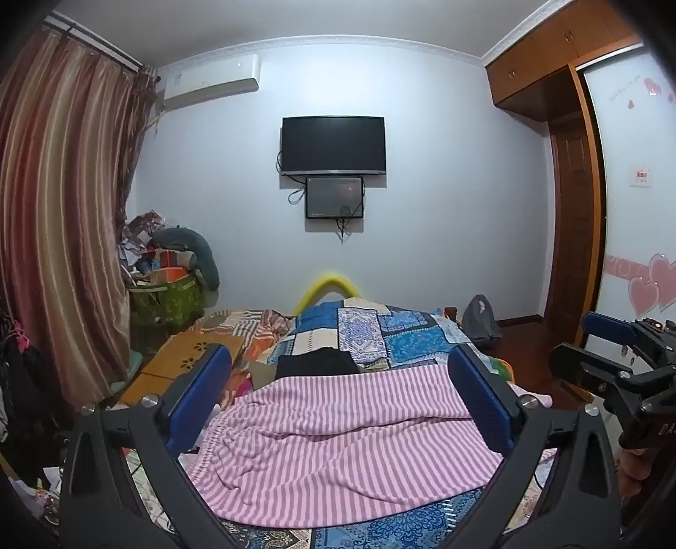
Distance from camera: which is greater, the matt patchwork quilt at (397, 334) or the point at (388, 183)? It's the point at (388, 183).
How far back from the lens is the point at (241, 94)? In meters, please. Looks like 1.55 metres.
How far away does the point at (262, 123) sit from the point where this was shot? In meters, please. That's 1.62 metres.
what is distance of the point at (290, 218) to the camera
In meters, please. It's about 1.79 metres away.
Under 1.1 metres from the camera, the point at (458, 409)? yes
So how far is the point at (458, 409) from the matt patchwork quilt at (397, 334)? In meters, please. I get 0.50 metres.
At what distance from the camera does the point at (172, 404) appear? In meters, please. Roughly 0.06 metres.
